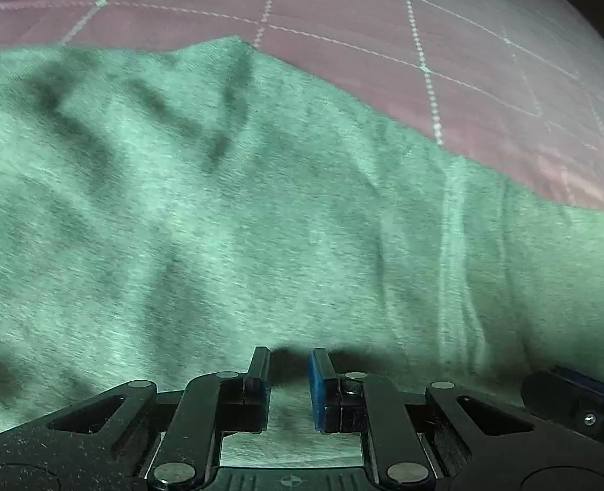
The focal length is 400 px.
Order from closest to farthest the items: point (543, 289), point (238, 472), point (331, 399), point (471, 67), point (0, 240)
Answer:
point (238, 472)
point (331, 399)
point (0, 240)
point (543, 289)
point (471, 67)

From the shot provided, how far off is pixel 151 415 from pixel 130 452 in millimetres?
15

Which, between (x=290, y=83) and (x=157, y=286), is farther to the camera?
(x=290, y=83)

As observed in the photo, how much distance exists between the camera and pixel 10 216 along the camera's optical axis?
0.506ft

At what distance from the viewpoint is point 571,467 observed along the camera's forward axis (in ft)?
0.17

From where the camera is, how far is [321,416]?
10.6 centimetres

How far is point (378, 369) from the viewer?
0.17 meters

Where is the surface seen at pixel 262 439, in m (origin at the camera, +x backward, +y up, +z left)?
(-0.139, -0.074, 0.015)

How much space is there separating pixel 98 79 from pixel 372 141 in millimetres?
179

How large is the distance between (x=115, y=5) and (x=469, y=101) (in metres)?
0.33

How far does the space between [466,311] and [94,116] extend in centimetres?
23.3

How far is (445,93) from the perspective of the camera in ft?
1.04

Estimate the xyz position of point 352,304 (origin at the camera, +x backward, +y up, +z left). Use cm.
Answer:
(-18.3, -2.8, -2.4)

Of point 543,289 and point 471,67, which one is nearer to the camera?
point 543,289

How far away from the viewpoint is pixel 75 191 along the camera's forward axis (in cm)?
17.1

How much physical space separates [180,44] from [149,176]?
14.6cm

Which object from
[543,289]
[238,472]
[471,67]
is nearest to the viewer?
[238,472]

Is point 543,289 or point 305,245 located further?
point 543,289

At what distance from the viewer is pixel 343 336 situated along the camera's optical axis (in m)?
0.17

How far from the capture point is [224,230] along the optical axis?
0.18 m

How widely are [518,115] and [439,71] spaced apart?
9.5 centimetres

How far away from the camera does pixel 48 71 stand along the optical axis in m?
0.19

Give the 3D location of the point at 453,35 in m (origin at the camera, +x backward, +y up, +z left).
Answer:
(-0.385, 0.243, -0.172)
